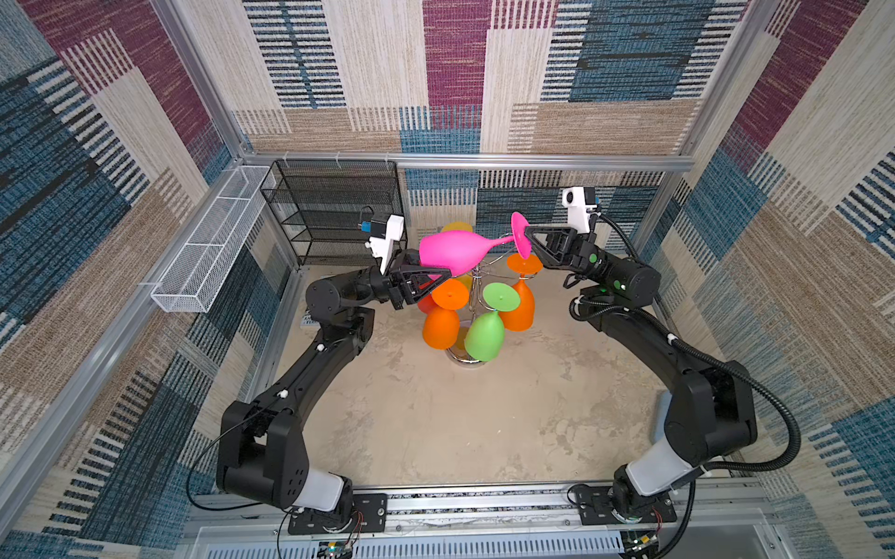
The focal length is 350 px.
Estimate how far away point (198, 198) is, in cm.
80.7
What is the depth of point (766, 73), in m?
0.742
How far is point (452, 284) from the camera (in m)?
0.716
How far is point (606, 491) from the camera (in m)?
0.768
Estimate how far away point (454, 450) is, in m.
0.830
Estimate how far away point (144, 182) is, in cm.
66.0
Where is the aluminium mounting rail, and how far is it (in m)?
(427, 522), 0.741 m
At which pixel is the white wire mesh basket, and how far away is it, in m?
(191, 283), 0.713 m
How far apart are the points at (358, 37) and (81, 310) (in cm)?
71.0
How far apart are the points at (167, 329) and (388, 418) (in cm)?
50.6
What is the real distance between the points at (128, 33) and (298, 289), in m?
0.712
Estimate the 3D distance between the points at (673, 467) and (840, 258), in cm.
46.1
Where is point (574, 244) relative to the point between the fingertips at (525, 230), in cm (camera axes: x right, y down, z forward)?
8.0, 2.3, -0.2
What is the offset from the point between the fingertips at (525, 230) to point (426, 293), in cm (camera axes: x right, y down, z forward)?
-16.2, 10.4, -0.8
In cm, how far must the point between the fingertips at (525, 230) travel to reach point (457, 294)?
19.3
